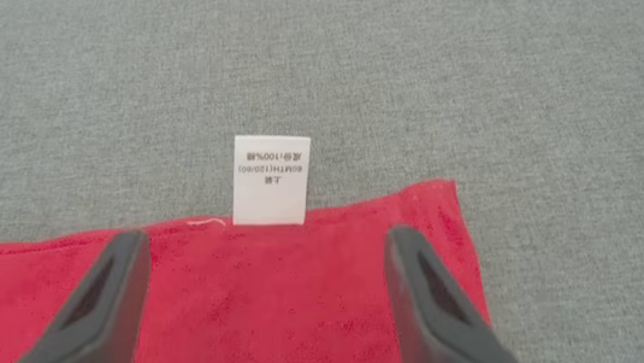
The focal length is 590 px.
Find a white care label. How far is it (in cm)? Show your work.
Position in the image: (267, 157)
Opposite edges: (270, 223), (272, 136)
Span in pixels = √((272 − 270)² + (223 − 136)²) = 87 px
Physical span ≈ 3.0 cm
Distance from the camera = focal length × physical span / span in pixels = 590 × 3.0 / 87 = 20.3 cm
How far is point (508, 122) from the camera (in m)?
0.234
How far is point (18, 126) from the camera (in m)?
0.255
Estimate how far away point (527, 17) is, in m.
0.267
